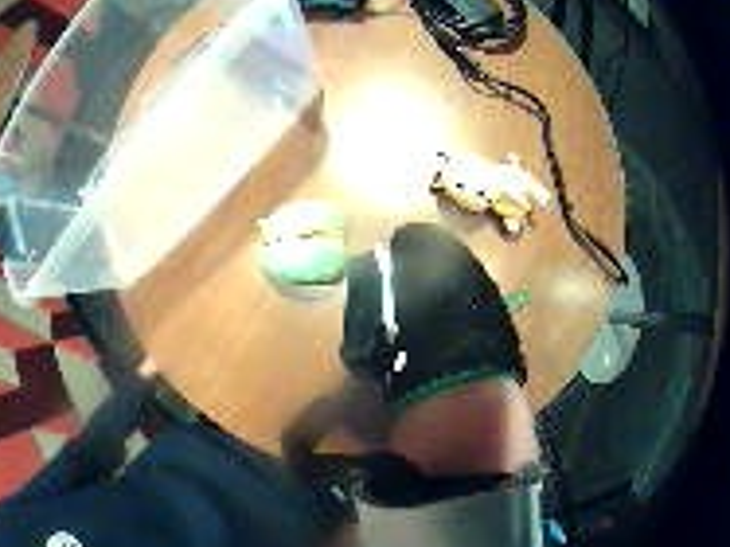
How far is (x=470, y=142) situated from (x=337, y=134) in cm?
15.1

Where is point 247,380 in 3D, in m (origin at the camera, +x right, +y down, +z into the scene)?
(-0.130, 0.132, 0.337)

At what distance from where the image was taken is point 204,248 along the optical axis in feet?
1.127

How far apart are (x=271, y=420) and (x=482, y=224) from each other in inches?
12.58

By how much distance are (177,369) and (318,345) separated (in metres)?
0.195

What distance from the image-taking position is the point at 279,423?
0.336 m

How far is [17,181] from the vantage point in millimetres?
223

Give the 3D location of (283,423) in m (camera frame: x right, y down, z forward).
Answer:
(-0.083, 0.180, 0.336)

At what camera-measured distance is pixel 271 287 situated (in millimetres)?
340

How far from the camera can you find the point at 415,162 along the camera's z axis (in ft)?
1.121

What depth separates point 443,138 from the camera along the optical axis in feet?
1.122

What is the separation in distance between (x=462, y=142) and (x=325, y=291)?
0.224 m

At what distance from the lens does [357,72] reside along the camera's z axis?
1.140ft

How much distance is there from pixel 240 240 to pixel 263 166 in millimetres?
97

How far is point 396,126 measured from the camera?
34.3 cm

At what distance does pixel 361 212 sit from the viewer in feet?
1.116

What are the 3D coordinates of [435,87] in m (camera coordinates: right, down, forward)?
(0.101, -0.211, 0.345)

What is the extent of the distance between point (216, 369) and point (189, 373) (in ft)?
0.143
